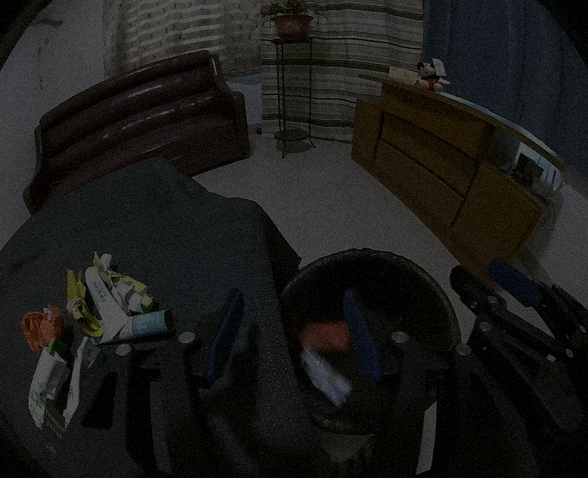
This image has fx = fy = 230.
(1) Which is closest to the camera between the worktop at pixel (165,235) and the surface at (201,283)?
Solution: surface at (201,283)
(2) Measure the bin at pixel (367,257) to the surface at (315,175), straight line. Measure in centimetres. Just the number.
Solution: 122.5
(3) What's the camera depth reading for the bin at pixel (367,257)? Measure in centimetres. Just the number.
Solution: 30.7
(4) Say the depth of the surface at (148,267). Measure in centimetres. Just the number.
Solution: 16.8
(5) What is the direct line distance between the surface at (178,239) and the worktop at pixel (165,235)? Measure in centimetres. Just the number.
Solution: 1.9
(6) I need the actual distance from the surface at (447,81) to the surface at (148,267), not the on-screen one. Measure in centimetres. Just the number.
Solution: 138.7
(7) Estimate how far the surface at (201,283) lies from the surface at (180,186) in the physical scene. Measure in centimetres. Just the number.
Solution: 25.9
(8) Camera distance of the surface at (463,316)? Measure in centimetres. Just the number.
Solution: 68.1
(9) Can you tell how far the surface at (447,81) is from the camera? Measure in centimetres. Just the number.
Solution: 76.5
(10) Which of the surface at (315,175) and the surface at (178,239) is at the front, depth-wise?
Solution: surface at (178,239)
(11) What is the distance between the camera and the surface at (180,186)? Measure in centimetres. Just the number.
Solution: 34.9
